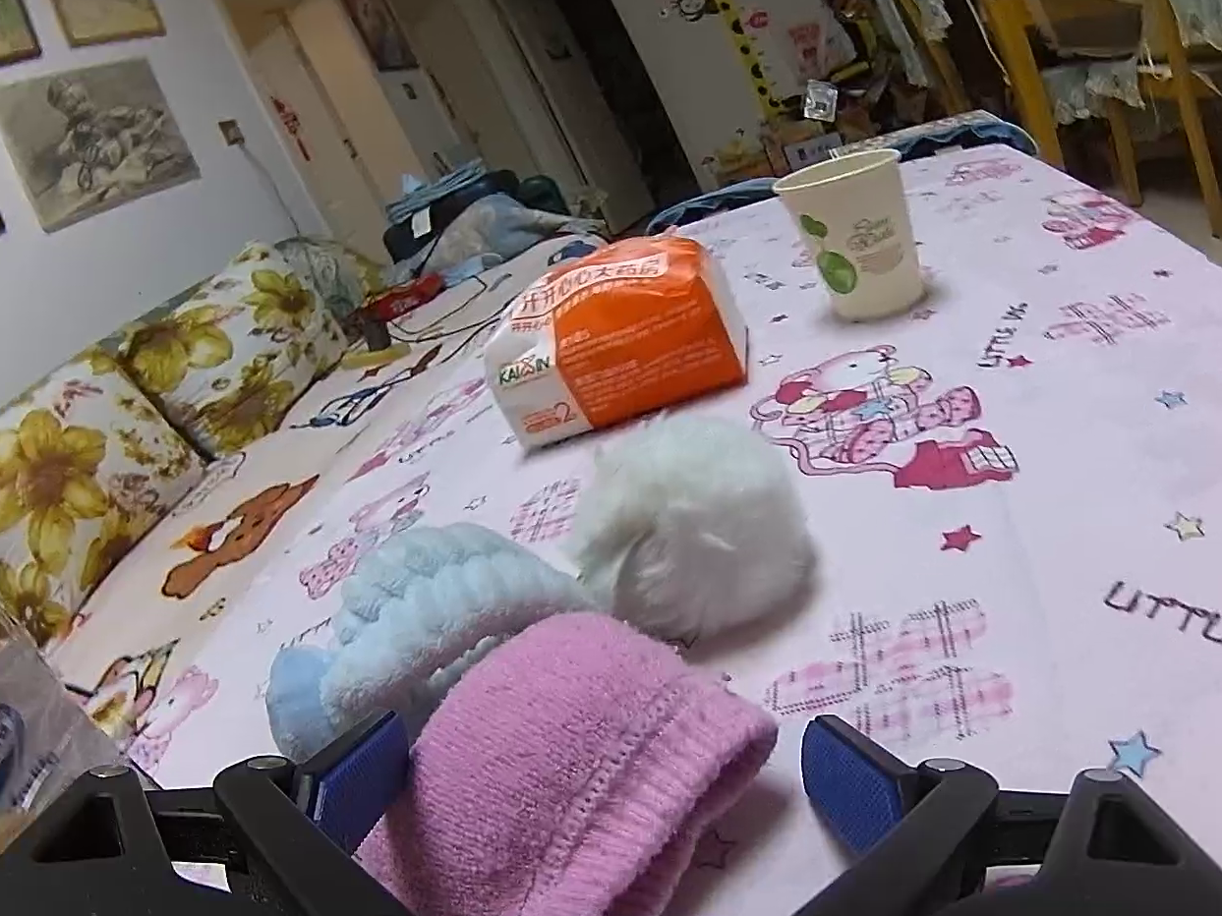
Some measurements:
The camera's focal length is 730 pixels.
Input: If this photo were flipped left-to-right, on which side would the paper cup appear, left or right?
Output: left
Input: If I tell you to grab whichever is farther right in the image, which do you take, the blue plush toy or the paper cup?
Output: the paper cup
Input: If the gripper drifted off the white pom-pom and ended up over the blue plush toy, which way did it drift, left or right?
Output: left
Input: A robot reported the white pom-pom as the less distant object compared with the paper cup. Was that report accurate?
Output: yes
Input: Which is nearer to bumping into the bottom border of the picture: the white pom-pom or the orange tissue pack?
Output: the white pom-pom
Input: With y pointing up, when moving the mouse from the orange tissue pack to the blue plush toy, is the vertical offset negative or positive?
Output: negative
